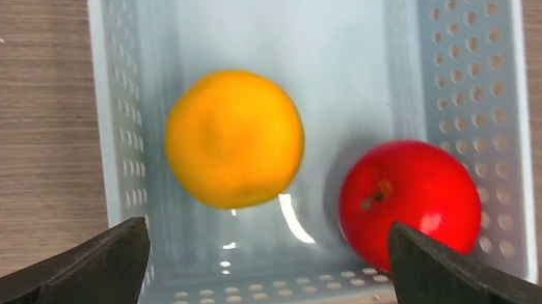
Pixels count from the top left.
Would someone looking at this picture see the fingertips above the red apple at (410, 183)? No.
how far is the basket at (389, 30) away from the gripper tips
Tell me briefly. I'd put it at 19.9 cm.
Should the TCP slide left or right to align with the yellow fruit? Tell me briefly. Should be left.
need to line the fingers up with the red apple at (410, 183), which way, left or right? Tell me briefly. Looks like right.
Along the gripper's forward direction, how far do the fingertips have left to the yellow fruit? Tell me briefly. 6.7 cm ahead.
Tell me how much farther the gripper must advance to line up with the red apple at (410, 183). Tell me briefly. 5.6 cm more.
